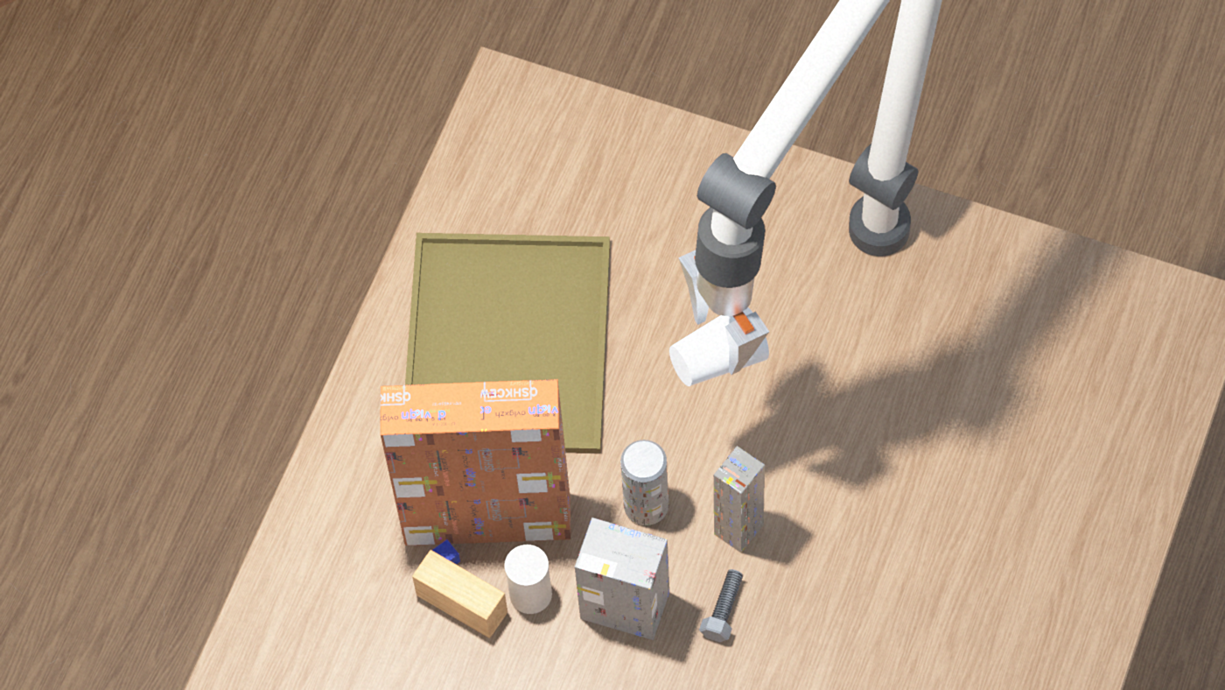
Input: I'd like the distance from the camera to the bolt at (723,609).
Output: 3.91 m.
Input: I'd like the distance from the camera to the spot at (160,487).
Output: 4.84 m.
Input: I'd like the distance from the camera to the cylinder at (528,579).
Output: 3.86 m.
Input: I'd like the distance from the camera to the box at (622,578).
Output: 3.78 m.
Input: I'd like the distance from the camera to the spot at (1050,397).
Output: 4.04 m.
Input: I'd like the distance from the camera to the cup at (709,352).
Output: 3.77 m.
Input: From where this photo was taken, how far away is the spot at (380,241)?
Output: 5.01 m.
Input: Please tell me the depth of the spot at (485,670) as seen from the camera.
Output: 3.91 m.
